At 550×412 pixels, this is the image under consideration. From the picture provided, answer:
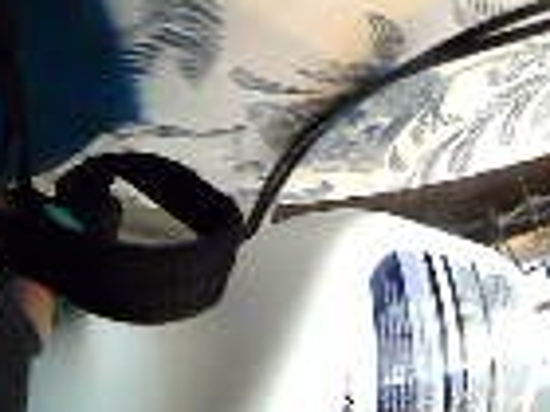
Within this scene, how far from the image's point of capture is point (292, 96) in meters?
0.111

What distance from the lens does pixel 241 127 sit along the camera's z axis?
0.427 feet

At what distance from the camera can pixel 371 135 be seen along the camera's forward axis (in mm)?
132

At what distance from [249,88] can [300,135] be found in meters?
0.034

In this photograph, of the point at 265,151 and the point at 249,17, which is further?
the point at 265,151

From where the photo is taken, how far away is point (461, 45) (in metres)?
0.076

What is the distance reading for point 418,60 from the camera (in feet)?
0.282

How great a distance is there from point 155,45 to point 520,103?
158 millimetres

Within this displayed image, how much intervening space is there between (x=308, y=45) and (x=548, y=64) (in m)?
0.102

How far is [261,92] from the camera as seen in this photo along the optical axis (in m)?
0.110

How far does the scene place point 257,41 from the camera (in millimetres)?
89

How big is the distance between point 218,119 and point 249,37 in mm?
45

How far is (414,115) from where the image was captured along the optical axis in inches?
4.60

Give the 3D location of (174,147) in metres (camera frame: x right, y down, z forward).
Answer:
(-0.049, -0.026, 0.145)

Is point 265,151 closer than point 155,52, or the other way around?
point 155,52

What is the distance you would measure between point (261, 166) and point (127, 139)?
6.7cm

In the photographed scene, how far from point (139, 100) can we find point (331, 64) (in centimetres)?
7.8

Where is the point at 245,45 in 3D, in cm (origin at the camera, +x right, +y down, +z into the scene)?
(-1.2, -5.0, 9.0)

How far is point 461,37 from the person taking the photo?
7.4cm

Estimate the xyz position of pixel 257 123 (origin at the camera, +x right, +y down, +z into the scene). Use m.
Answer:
(-0.009, -0.034, 0.127)

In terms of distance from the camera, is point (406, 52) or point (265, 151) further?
point (265, 151)
